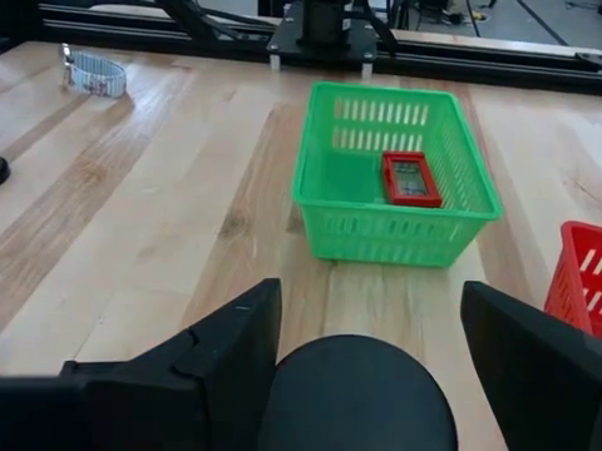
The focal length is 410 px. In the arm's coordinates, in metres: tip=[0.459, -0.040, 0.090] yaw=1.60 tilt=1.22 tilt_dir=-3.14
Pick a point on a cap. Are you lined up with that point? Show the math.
Cap: at (359, 391)
Spot straight below the gripper: below the image
Error right in the image ≈ -0.004 m
Error up in the image ≈ -0.024 m, after correcting for the viewing angle (in raw pixels, the point is above the landing spot)
Image right, in the arm's axes = (cos(yaw), sin(yaw)) = (cos(1.60), sin(1.60)) = (-0.029, 1.000)
Image up, in the arm's axes = (-sin(yaw), cos(yaw)) = (-1.000, -0.029)
Move = error right * image right + error up * image up = -0.004 * (-0.029, 1.000) + (-0.024) * (-1.000, -0.029) = (0.024, -0.003) m
Goal = tip + move = (0.459, -0.040) + (0.024, -0.003) = (0.483, -0.043) m
Distance to move = sqrt(0.024^2 + (-0.003)^2) = 0.024 m
Lined up (within 0.02 m)? 0.024 >= 0.02, so no
